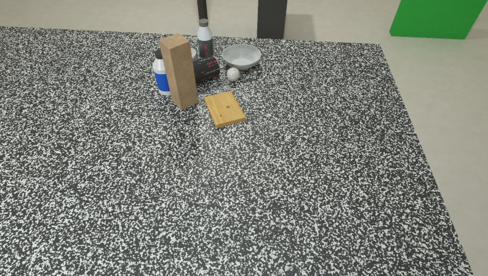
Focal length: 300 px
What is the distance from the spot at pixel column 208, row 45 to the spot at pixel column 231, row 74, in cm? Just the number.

14.7

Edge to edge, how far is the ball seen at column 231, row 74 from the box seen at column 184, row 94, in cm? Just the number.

12.9

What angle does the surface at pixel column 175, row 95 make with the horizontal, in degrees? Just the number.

89

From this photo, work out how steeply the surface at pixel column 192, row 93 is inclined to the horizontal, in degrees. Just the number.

90

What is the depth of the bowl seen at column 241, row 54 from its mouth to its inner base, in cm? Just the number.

3.8

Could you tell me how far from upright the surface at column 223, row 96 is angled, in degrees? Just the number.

90

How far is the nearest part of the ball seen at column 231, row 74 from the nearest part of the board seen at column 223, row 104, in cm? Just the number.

5.1

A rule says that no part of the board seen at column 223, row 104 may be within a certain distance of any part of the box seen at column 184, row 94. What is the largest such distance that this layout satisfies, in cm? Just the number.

1.9

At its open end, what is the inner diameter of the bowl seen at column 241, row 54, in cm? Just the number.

12.5

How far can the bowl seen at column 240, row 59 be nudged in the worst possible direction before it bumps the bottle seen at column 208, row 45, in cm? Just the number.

3.9

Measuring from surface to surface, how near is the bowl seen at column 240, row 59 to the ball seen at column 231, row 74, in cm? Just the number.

0.8

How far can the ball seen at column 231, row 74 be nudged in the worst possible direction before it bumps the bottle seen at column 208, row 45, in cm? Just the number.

11.1

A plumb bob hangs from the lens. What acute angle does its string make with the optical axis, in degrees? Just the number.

42

